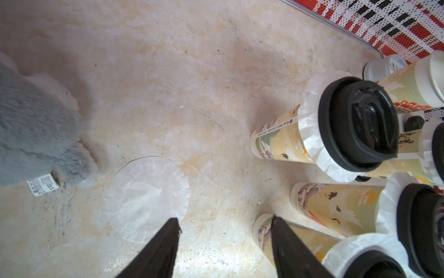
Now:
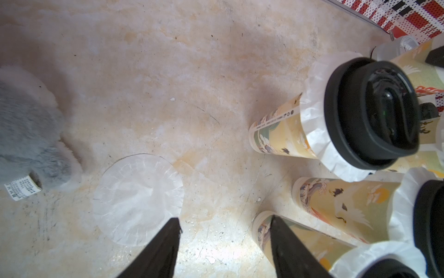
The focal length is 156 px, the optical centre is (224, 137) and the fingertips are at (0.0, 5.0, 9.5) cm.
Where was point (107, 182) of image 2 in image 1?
[120, 182]
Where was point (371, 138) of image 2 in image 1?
[357, 144]
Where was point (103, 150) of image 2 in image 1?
[117, 152]
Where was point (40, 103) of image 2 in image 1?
[67, 108]
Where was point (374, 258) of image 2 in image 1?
[361, 248]
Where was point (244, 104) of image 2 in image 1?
[246, 113]
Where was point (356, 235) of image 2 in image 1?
[348, 235]
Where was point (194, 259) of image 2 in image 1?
[197, 258]
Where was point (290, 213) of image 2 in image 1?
[289, 217]
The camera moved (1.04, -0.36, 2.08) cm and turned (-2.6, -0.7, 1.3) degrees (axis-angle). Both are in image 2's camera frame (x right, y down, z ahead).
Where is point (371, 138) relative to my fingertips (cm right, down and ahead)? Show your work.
Match in image 1: (357, 144)
Lens distortion: small
With the camera's turn undone = (357, 144) rotated by (2.6, 0.7, -1.3) degrees = (360, 134)
Disparity in x = 360 − 371 = -11 px
Pixels from centre = 360 − 224 = 136 px
Depth = (focal length × move right − pixels from centre × move ahead) ÷ disparity = (156 × 1.04 − 136 × 2.08) ÷ (-11) = (162.24 − 282.88) ÷ (-11) = -120.64 ÷ (-11) = 11.0 cm
Right of the camera = (x − centre x) × depth ÷ focal length = (371 − 224) × 11.0 ÷ 156 = 10.4 cm
Down from the camera = (y − centre y) × depth ÷ focal length = (138 − 137) × 11.0 ÷ 156 = 0.1 cm
From the fingertips = (right, down, depth) − fingertips = (10.4, 0.1, 11.0) − (0.0, 5.0, 9.5) = (10.4, -4.9, 1.5) cm
Would the fingertips close on that exact spot? no
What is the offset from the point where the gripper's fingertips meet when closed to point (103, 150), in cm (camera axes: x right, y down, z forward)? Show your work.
Match in image 1: (117, 152)
Lens distortion: small
With the camera's turn undone = (117, 152) rotated by (2.6, 0.7, -1.3) degrees = (120, 147)
Disparity in x = 120 − 103 = 17 px
Pixels from centre = 120 − 224 = -104 px
Depth = (focal length × move right − pixels from centre × move ahead) ÷ disparity = (156 × 1.04 − (-104) × 2.08) ÷ 17 = (162.24 − (-216.32)) ÷ 17 = 378.56 ÷ 17 = 22.3 cm
Right of the camera = (x − centre x) × depth ÷ focal length = (103 − 224) × 22.3 ÷ 156 = -17.3 cm
Down from the camera = (y − centre y) × depth ÷ focal length = (150 − 137) × 22.3 ÷ 156 = 1.9 cm
From the fingertips = (right, down, depth) − fingertips = (-17.3, 1.9, 22.3) − (0.0, 5.0, 9.5) = (-17.3, -3.1, 12.8) cm
Would the fingertips close on that exact spot? no
